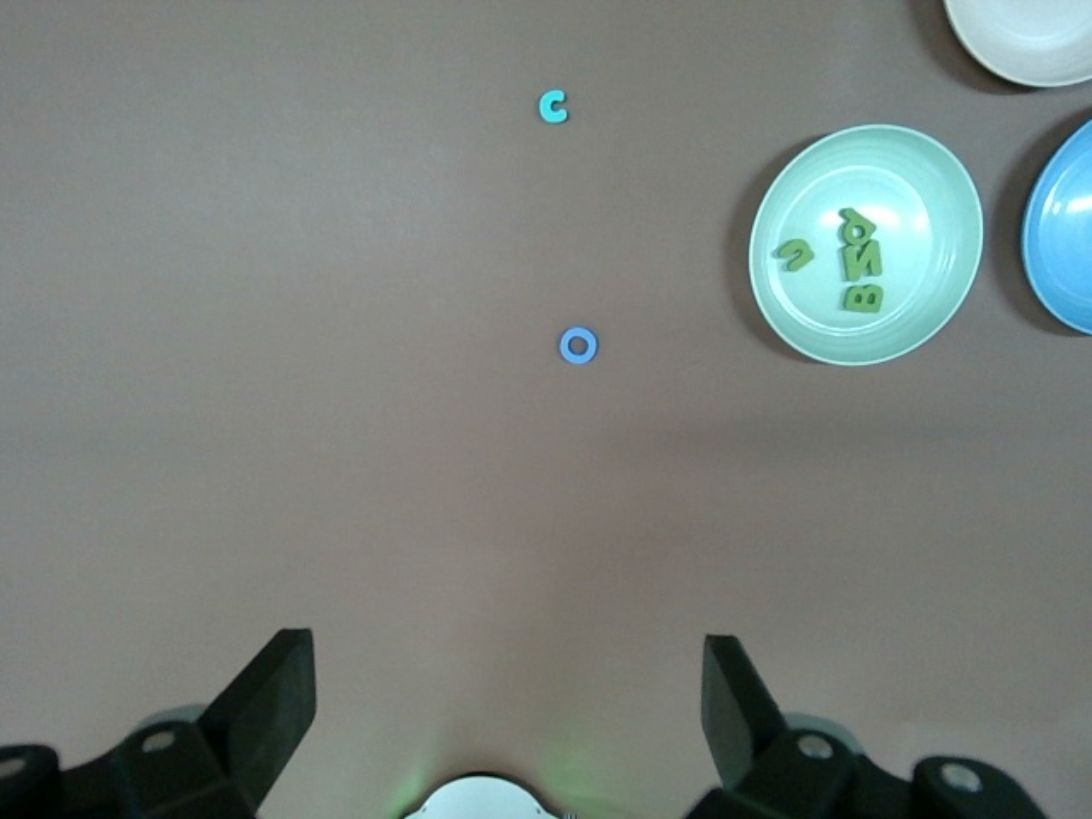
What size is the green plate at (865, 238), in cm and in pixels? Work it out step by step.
Real size ≈ 19.9 cm
Edge pixels: (865, 127), (865, 364)
Size in the image = 364 − 127 = 237 px
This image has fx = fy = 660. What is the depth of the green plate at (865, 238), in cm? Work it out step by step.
Distance = focal length × real size / size in the image = 660 × 19.9 / 237 = 55.4 cm
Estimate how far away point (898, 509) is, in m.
0.641
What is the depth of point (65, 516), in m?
0.645
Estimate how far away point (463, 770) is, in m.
0.717
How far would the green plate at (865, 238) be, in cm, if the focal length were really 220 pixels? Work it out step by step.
Distance = focal length × real size / size in the image = 220 × 19.9 / 237 = 18.5 cm
